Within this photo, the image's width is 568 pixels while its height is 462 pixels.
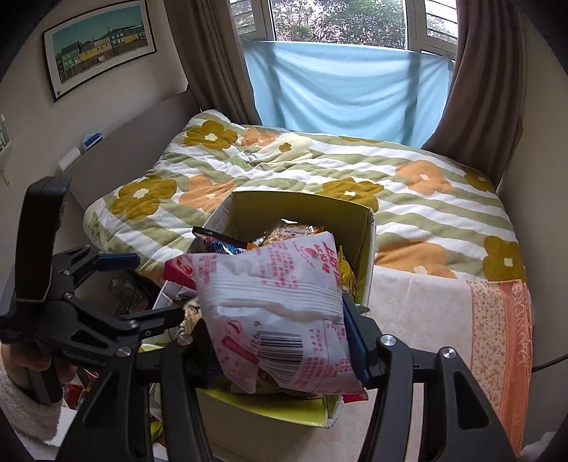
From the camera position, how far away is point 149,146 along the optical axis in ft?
3.275

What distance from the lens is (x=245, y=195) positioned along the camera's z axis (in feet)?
1.255

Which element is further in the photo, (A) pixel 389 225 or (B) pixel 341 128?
(B) pixel 341 128

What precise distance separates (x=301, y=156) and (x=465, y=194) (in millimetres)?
834

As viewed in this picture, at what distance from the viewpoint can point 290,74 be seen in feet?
3.704

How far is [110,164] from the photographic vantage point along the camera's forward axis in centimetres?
81.1

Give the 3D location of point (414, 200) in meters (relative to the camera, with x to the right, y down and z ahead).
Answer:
(0.524, -0.170, 0.752)

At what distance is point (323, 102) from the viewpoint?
1.218 meters

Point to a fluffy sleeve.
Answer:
[21, 398]

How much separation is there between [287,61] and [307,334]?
156.1 cm

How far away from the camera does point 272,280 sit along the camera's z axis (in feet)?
0.268

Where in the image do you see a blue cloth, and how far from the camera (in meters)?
(337, 89), 1.115 meters

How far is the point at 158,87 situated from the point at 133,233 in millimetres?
1043

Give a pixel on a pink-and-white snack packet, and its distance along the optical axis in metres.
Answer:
(277,302), 0.076 metres

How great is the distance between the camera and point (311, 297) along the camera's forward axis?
3.28 inches

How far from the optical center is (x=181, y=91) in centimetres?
116.1

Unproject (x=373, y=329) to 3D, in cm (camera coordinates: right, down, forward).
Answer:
(3.8, 3.7, 8.2)

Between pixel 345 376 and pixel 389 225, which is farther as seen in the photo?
pixel 389 225

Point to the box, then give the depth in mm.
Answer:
[301, 199], 364 mm

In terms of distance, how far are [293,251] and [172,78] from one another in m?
1.673

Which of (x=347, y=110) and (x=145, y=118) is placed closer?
(x=145, y=118)
